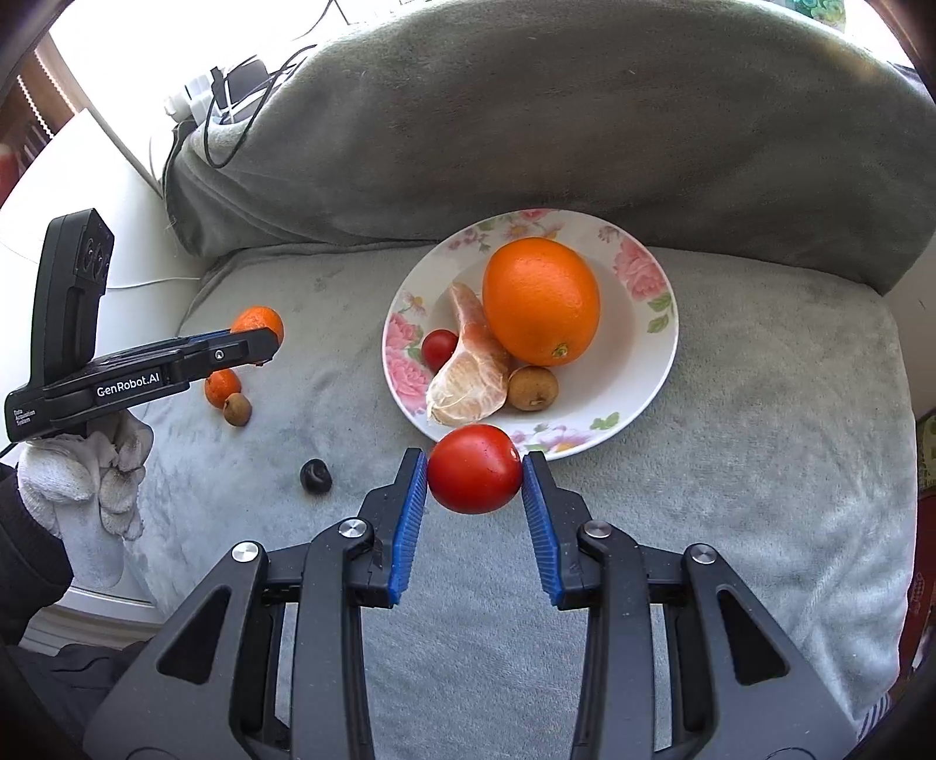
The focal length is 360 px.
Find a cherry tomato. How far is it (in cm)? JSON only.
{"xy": [439, 347], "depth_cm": 21.0}
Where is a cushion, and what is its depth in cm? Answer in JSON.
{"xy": [732, 467], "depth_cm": 15.3}
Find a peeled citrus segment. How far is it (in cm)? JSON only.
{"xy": [471, 373], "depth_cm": 17.8}
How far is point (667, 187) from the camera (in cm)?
18.6
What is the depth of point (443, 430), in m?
0.186
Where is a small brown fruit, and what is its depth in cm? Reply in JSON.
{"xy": [532, 387], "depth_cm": 18.6}
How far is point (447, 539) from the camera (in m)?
0.184
